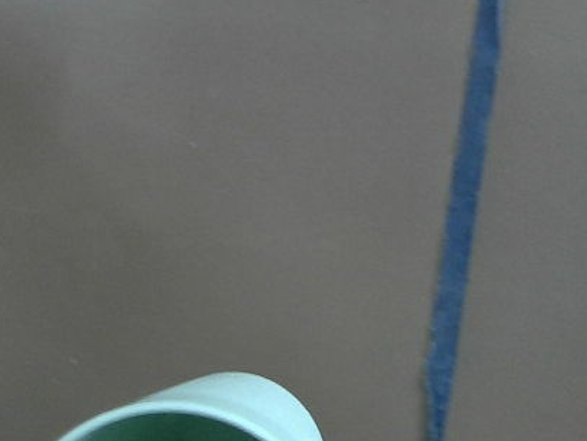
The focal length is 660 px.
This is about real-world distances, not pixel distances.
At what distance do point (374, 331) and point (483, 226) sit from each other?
5.3 cm

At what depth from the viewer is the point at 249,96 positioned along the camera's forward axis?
0.798 feet

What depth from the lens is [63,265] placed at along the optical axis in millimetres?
251

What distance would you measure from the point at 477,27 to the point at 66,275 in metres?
0.18

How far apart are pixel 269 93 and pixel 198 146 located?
0.109 ft

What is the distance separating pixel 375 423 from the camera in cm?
23.6

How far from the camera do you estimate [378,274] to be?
23.6cm

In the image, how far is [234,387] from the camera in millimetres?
230

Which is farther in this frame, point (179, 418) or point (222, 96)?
point (222, 96)

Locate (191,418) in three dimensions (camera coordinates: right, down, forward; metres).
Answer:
(-0.034, 0.065, 0.221)

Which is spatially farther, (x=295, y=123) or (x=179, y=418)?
(x=295, y=123)

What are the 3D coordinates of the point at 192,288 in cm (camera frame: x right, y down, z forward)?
(-3.7, 2.5, 24.5)

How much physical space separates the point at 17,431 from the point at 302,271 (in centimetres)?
12.4

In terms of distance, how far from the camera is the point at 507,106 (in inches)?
9.14

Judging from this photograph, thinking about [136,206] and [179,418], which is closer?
[179,418]

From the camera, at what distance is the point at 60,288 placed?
0.822ft

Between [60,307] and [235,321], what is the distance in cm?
6.7

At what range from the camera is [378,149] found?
237mm

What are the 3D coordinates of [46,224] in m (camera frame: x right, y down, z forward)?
(-0.094, 0.001, 0.252)

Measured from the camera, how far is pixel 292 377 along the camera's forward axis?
0.24 metres

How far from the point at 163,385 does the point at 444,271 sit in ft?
0.36
